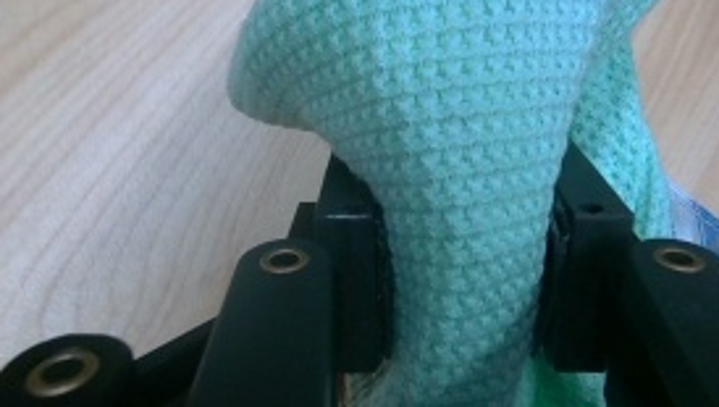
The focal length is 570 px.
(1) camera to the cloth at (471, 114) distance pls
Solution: Relative to the camera, the cloth at (471, 114) sits at a depth of 7 cm.
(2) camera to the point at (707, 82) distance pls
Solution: Relative to the camera, the point at (707, 82) sits at a depth of 18 cm.
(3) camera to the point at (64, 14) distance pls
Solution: Relative to the camera, the point at (64, 14) sits at a depth of 17 cm.
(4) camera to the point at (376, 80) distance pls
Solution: Relative to the camera, the point at (376, 80) sits at a depth of 7 cm.
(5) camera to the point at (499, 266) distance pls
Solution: Relative to the camera, the point at (499, 266) sits at a depth of 8 cm.
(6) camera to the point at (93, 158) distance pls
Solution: Relative to the camera, the point at (93, 158) sits at a depth of 16 cm.
